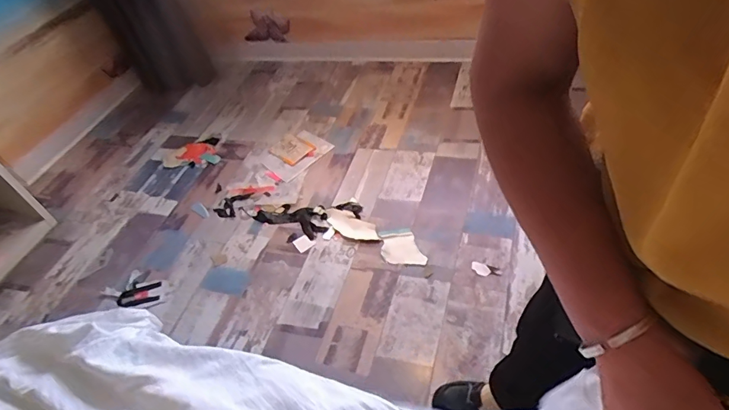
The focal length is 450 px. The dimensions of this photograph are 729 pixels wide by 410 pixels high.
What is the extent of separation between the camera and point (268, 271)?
1.55 metres

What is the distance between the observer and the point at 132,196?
185.5 centimetres

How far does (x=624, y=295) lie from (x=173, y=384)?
686mm

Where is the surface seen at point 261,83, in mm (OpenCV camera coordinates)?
(-529, -623, 2298)

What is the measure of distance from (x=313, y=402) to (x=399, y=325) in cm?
65.0

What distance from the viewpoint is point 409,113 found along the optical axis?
2041 millimetres

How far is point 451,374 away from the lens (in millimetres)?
1222

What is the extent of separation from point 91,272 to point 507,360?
57.46 inches

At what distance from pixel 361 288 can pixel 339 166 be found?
0.60 metres

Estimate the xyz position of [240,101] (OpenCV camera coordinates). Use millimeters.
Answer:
(-610, -511, 2220)

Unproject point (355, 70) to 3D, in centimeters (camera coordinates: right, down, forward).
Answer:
(-4.5, -69.9, 234.0)

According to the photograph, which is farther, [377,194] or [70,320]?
[377,194]

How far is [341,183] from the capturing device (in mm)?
1799

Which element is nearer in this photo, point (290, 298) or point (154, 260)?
point (290, 298)

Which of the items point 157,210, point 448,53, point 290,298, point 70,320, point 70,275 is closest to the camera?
point 70,320

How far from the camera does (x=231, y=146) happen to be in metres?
2.00

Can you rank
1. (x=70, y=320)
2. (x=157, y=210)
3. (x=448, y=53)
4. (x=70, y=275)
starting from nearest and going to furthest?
(x=70, y=320)
(x=70, y=275)
(x=157, y=210)
(x=448, y=53)

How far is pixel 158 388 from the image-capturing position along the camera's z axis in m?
0.72

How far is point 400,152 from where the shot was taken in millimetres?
1876

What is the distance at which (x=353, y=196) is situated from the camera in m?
1.75

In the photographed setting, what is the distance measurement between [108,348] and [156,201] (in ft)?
3.73

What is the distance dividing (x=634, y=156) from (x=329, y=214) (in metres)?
1.47

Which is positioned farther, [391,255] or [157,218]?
[157,218]
